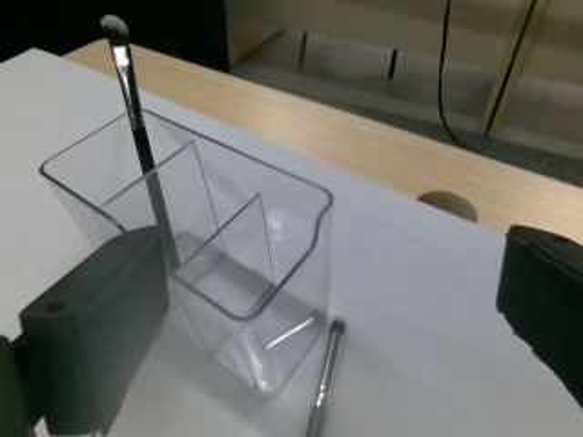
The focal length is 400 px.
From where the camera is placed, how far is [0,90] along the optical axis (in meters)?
0.444

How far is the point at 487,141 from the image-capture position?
1.371 metres

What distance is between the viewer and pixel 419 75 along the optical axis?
1.688 meters

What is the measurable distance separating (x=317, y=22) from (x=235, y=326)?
150.6 centimetres

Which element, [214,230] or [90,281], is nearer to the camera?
[90,281]

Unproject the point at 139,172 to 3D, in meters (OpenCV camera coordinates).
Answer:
(-0.088, -0.027, 0.229)

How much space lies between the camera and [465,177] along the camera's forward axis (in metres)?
0.336

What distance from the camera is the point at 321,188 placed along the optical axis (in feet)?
0.533

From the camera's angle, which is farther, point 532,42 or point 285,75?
point 285,75

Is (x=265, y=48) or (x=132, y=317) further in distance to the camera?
(x=265, y=48)

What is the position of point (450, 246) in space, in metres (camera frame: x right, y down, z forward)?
(0.107, 0.019, 0.262)

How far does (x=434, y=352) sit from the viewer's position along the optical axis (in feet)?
0.706

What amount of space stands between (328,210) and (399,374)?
109 millimetres

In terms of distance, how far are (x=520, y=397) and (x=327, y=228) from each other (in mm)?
137

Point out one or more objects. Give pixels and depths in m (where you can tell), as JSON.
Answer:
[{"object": "organizer", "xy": [194, 254]}, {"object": "standing brush", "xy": [135, 110], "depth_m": 0.204}]

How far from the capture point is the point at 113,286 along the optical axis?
6.9cm

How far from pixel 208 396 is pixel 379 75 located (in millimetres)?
1722

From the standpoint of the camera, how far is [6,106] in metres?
0.419
